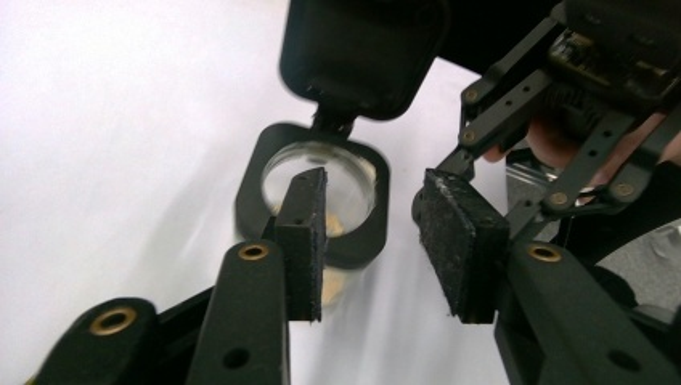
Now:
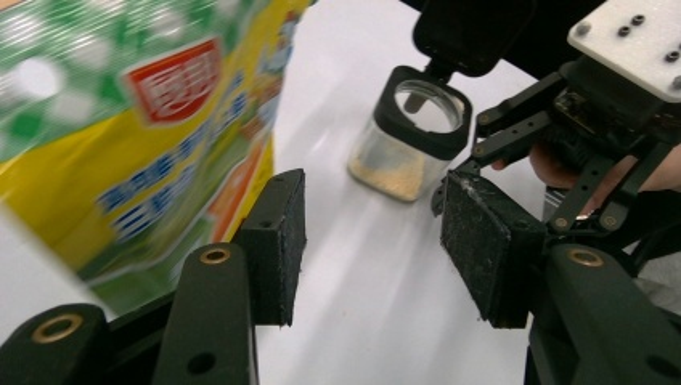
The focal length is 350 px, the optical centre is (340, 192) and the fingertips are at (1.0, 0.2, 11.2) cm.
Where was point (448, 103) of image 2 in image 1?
[354, 168]
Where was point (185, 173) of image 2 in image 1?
out of view
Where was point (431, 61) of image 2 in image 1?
[318, 108]
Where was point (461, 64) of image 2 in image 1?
[364, 105]
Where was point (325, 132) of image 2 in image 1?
[199, 221]
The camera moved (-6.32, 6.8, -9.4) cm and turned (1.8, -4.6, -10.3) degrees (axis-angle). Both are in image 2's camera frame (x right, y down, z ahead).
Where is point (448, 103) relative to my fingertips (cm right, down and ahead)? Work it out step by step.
Same point in image 1: (354, 168)
Lens distortion: small
With the camera's turn undone = (354, 168) rotated by (-1.8, 4.6, 10.3) degrees = (385, 184)
Shift in y = 184 - 103 = 81 px
Pixels from centre = 184 - 192 = -8 px
Depth = (focal length · move down - pixels from centre · move ahead) / shift = (350 · 6.8 - (-8) · (-9.4)) / 81 = (2380 - 75.2) / 81 = 2304.8 / 81 = 28.5 cm
Right of the camera = (x - centre x) · depth / focal length = (448 - 340) · 28.5 / 350 = 8.8 cm
Down from the camera = (y - centre y) · depth / focal length = (103 - 192) · 28.5 / 350 = -7.2 cm
From the fingertips = (right, down, depth) - fingertips = (8.8, -7.2, 28.5) - (1.0, 0.2, 11.2) = (7.8, -7.4, 17.3) cm
Between the fingers? no
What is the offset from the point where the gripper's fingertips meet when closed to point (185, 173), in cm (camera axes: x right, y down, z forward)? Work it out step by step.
Same point in image 1: out of view, so can't triangulate
Depth by eye ≈ 9.9 cm
Right of the camera = (x - centre x) · depth / focal length = (185 - 340) · 9.9 / 350 = -4.4 cm
Down from the camera = (y - centre y) · depth / focal length = (173 - 192) · 9.9 / 350 = -0.5 cm
From the fingertips = (right, down, depth) - fingertips = (-4.4, -0.5, 9.9) - (1.0, 0.2, 11.2) = (-5.4, -0.7, -1.3) cm
Between the fingers? no
